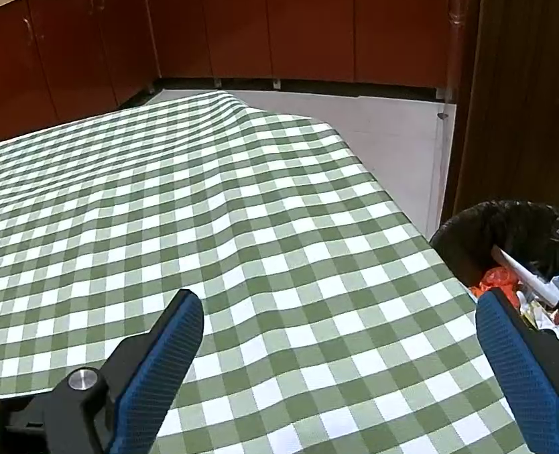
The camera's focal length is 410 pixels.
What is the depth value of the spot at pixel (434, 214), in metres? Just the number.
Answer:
1.159
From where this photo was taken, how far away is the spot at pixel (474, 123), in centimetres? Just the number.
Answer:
60.7
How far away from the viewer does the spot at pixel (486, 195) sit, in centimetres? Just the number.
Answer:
68.8
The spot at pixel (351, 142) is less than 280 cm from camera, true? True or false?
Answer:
True
